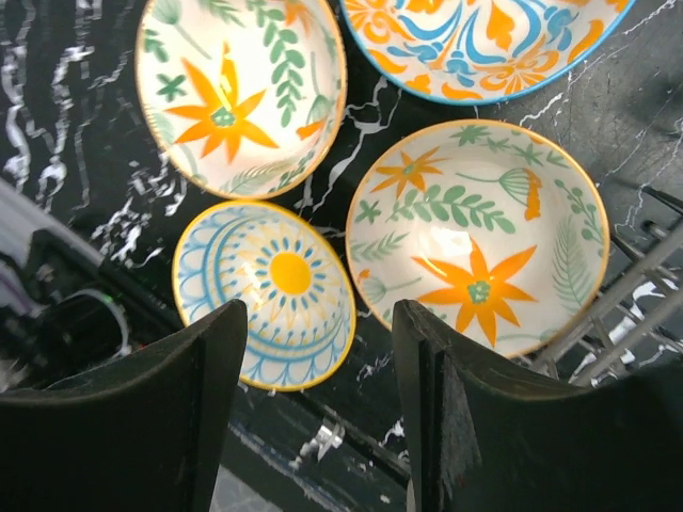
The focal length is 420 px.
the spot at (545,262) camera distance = 22 centimetres
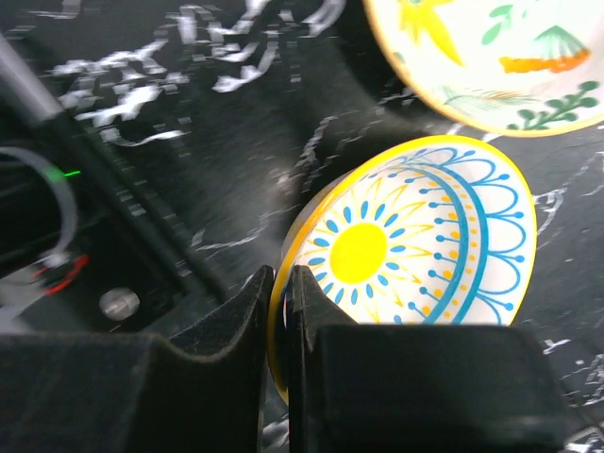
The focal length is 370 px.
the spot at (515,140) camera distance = 19 centimetres
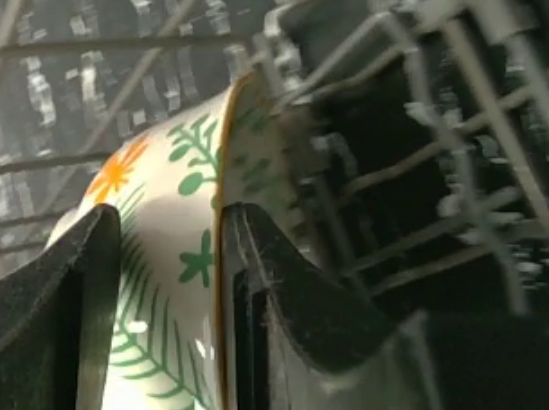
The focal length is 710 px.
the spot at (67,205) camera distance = 45 centimetres
